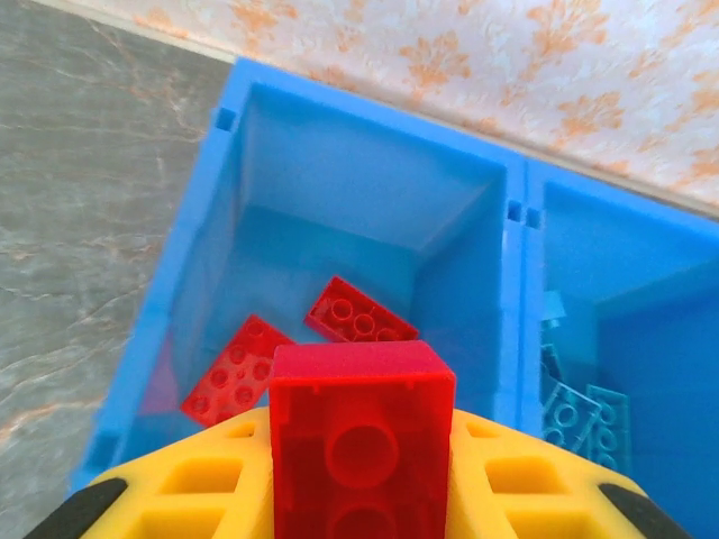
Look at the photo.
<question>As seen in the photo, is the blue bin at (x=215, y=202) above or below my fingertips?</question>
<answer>Above</answer>
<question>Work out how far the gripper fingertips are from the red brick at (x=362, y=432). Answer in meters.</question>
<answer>0.023</answer>
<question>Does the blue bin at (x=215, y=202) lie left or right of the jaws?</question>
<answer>left</answer>
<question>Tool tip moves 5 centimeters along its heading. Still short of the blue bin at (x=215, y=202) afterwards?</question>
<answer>Yes</answer>
